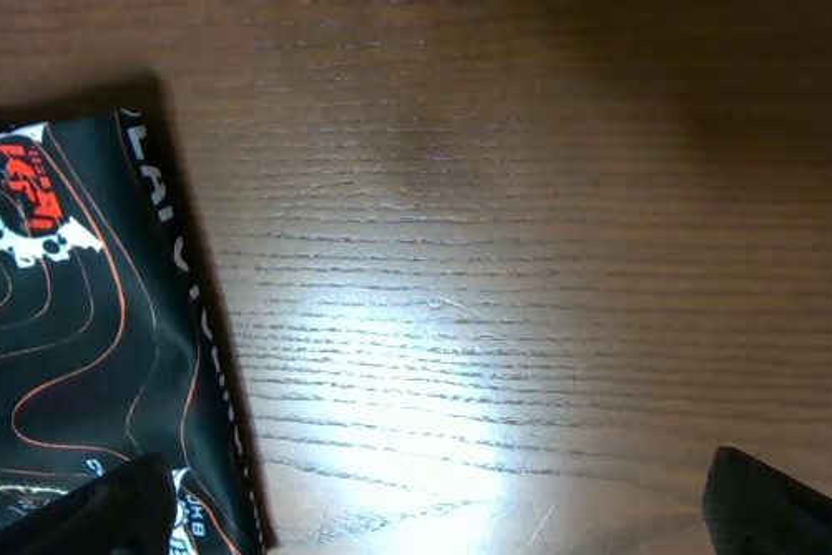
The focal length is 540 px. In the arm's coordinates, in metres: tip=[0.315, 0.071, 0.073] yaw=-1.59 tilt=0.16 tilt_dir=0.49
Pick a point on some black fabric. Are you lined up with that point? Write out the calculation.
Black fabric: pixel (68, 376)
Going straight down, the gripper lands at: (456, 327)
Error right in the image ≈ -0.140 m
Error up in the image ≈ -0.024 m
Image right, in the arm's axes = (cos(yaw), sin(yaw)) = (cos(-1.59), sin(-1.59)) = (-0.019, -1.000)
Image up, in the arm's axes = (-sin(yaw), cos(yaw)) = (1.000, -0.019)
Move = error right × image right + error up × image up = -0.140 × (-0.019, -1.000) + (-0.024) × (1.000, -0.019) = (-0.021, 0.140) m
Goal = tip + move = (0.315, 0.071) + (-0.021, 0.140) = (0.294, 0.211) m
Length of the move = √((-0.021)² + 0.140²) = 0.142 m
Lined up (within 0.02 m)? 0.142 ≥ 0.02, so no
